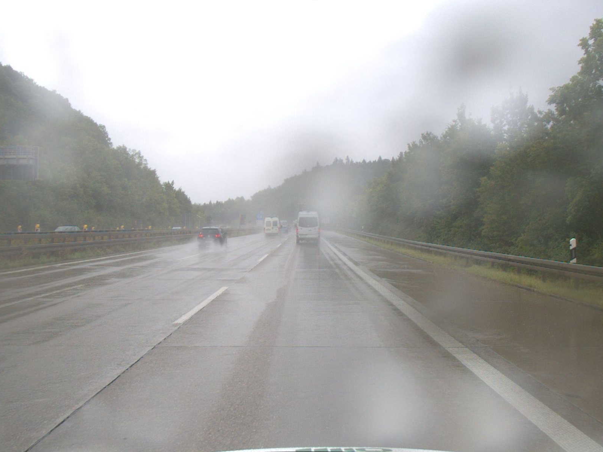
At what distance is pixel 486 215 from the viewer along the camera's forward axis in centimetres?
3300

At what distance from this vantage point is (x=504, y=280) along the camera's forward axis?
17081 mm

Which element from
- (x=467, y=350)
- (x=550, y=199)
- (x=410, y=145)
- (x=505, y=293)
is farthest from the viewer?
(x=410, y=145)

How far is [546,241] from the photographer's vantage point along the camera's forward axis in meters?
27.2

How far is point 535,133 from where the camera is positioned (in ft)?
81.5

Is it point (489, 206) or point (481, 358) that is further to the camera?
point (489, 206)

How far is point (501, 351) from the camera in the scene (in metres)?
7.41

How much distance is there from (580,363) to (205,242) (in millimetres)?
34864

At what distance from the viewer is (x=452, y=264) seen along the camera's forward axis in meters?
23.6

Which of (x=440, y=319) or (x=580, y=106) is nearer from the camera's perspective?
(x=440, y=319)

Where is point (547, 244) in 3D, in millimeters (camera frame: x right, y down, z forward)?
(11280, 810, 27666)

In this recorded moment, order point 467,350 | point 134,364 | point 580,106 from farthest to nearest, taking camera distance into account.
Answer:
point 580,106 > point 467,350 > point 134,364

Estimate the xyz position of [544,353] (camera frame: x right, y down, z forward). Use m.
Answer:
(2.95, 1.48, 7.35)

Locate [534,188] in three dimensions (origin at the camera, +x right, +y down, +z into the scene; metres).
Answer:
(10.20, -1.56, 26.50)

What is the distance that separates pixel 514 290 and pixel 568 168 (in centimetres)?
1289

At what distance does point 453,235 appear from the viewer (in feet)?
140

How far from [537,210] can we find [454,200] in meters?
16.7

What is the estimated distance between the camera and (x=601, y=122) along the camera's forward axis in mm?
26681

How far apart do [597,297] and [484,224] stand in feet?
85.2

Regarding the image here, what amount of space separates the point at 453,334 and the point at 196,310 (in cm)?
481

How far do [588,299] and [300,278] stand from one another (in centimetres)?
3758

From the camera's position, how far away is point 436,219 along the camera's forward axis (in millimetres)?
47531

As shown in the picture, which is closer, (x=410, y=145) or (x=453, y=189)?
(x=453, y=189)
